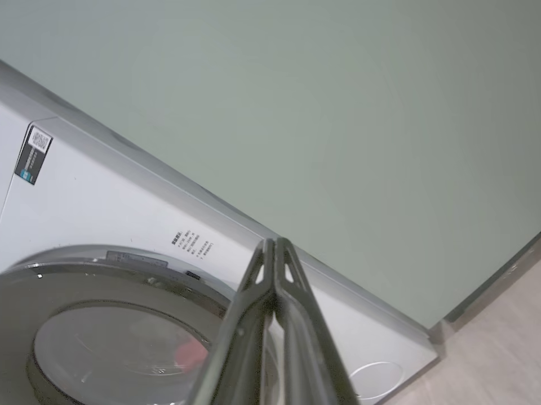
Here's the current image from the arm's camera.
Prompt: What's the depth to the point at 153,36? Tell me briefly.
Response: Looks like 12.1 in.

Prompt: I'd like the distance from the camera to the point at 172,232. Tell me briefly.
Response: The point at 172,232 sits about 14.6 in away.

Prompt: Which sits in front relative to the camera, the point at 365,253 or the point at 146,155? Tell me briefly.
Response: The point at 146,155 is the nearer one.

Prompt: What's the depth to the point at 173,274? Tell me briefly.
Response: It's roughly 14.4 in from the lens.

Prompt: camera to the point at 146,256 distance pls
Tell me briefly.
Response: Roughly 15.1 in.

Prompt: camera to the point at 513,90 distance pls
Tell me briefly.
Response: 13.9 in.

Prompt: Taking depth into account, what's the distance between the point at 513,90 and the point at 365,253? Tell me briefly.
Response: Best guess: 11.3 in.

Prompt: What's the distance between the point at 153,36 and the point at 146,256? Tell me briefly.
Response: They're about 10.6 in apart.

